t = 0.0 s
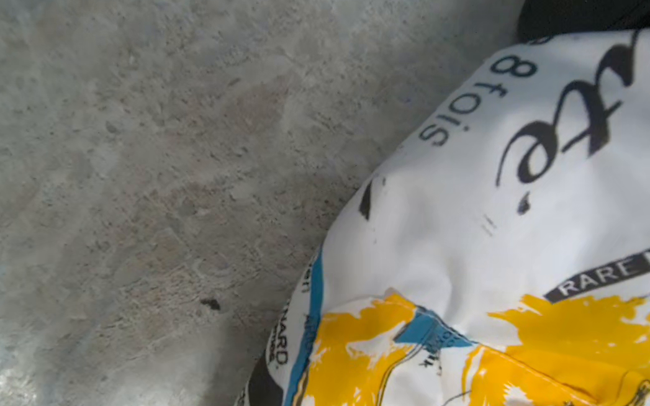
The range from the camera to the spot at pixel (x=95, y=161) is 0.11 m.
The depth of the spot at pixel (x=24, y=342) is 0.10 m.
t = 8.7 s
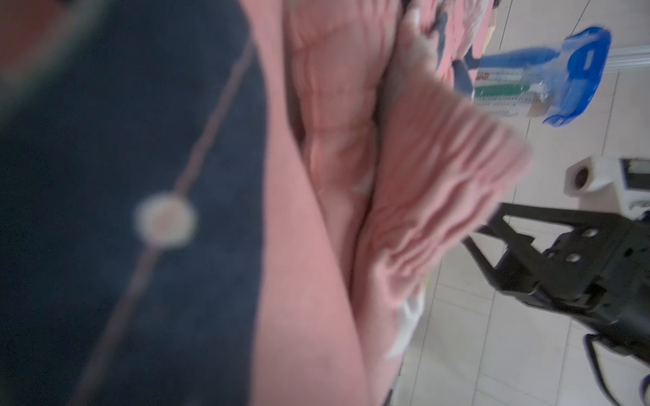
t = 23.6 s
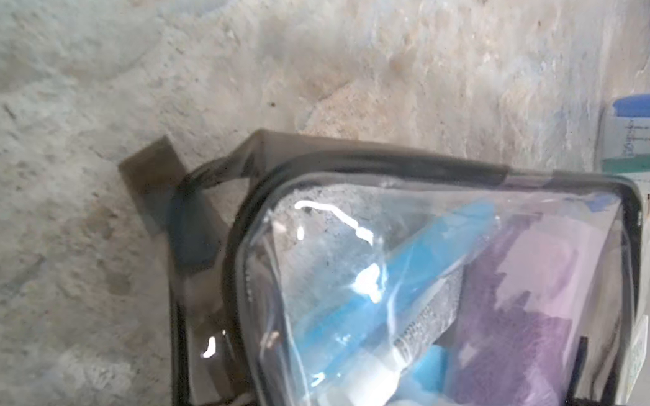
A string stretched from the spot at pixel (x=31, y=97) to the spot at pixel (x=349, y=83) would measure 0.09 m.
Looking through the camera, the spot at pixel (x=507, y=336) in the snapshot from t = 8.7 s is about 0.58 m away.
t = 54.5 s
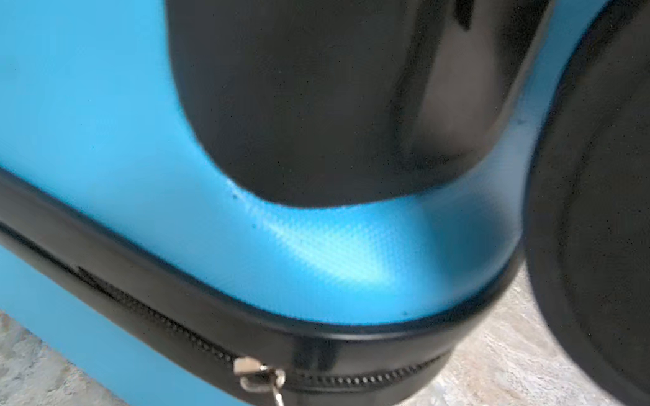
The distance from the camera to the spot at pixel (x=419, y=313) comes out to 0.08 m.
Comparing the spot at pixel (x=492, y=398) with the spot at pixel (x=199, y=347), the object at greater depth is the spot at pixel (x=492, y=398).
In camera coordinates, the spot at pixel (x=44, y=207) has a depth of 0.08 m.
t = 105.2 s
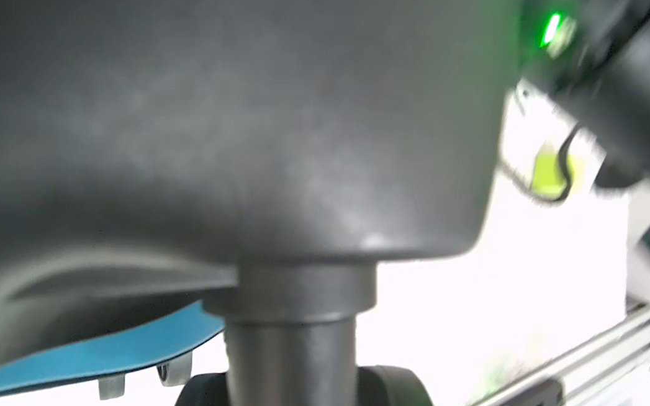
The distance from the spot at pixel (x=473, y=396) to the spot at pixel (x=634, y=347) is 0.28 m.
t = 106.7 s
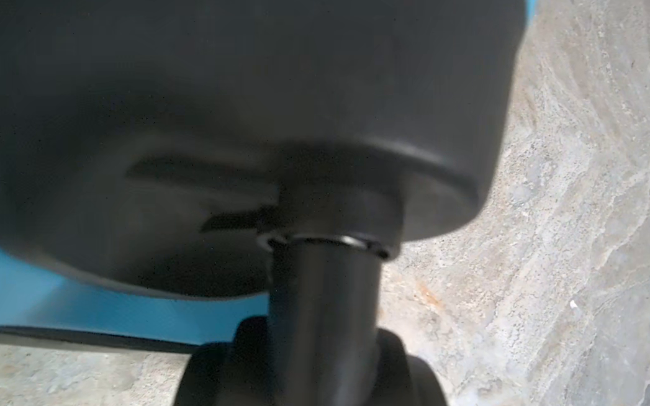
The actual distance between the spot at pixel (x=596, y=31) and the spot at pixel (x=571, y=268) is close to 0.19 m.
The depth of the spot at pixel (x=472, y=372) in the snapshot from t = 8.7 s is 0.60 m.
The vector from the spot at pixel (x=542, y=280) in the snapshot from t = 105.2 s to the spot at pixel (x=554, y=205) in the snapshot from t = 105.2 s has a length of 0.07 m.
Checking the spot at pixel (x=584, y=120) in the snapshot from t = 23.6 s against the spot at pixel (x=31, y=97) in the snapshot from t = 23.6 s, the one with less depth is the spot at pixel (x=31, y=97) in the snapshot from t = 23.6 s.
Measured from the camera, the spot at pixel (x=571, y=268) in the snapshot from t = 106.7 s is 0.35 m away.
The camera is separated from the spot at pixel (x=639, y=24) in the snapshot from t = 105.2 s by 0.15 m.
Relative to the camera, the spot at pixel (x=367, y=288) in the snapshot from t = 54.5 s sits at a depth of 0.07 m.
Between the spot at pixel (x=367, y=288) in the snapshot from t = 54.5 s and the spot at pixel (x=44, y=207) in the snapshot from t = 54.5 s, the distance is 0.07 m.
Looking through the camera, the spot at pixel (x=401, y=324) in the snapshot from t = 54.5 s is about 0.08 m away.
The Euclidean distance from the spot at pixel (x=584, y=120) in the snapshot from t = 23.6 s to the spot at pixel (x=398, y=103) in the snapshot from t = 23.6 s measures 0.21 m.
